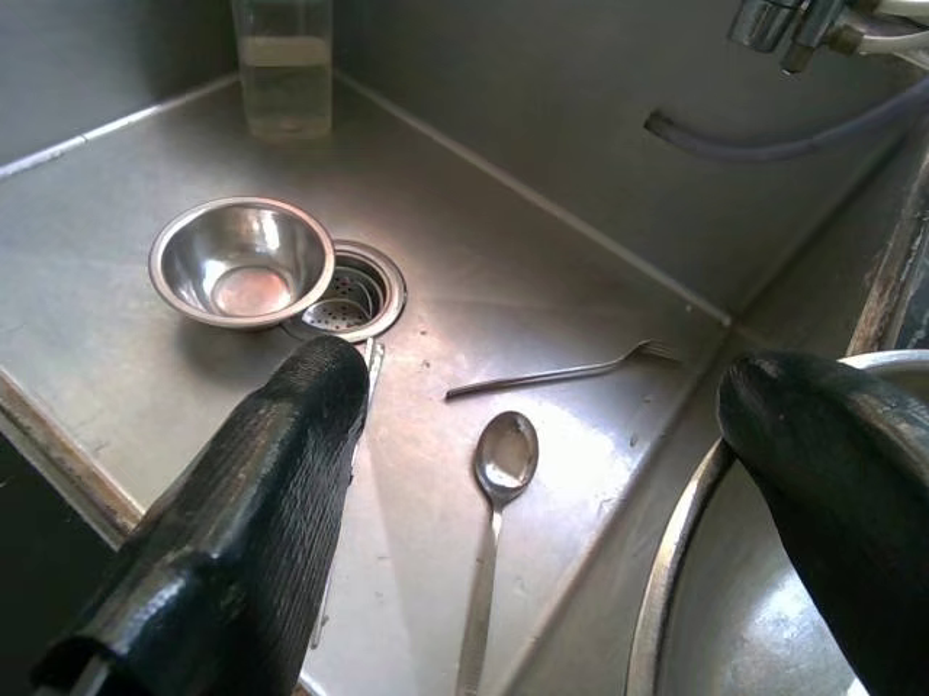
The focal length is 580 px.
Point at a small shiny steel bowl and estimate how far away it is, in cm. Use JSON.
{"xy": [241, 263], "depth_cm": 43.9}
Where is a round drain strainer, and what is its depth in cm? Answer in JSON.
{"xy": [349, 287], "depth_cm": 46.3}
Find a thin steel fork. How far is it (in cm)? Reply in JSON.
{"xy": [559, 371], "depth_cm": 43.6}
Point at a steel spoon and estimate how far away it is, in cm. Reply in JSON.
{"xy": [498, 493], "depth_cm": 37.3}
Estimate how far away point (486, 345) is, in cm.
44.5
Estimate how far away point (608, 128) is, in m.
0.449
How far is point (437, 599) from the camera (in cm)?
33.5
